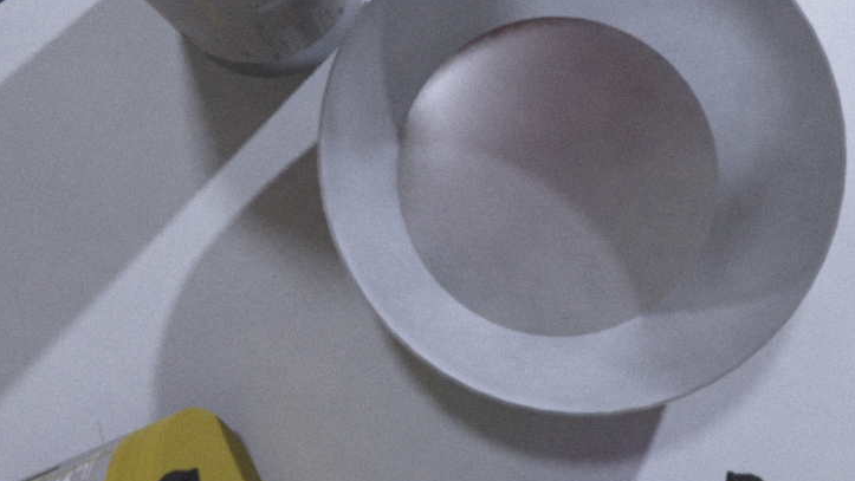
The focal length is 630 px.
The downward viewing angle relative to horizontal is 85°.
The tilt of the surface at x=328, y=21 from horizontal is 90°.
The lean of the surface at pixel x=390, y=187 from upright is 37°.
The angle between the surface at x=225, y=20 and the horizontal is 90°.
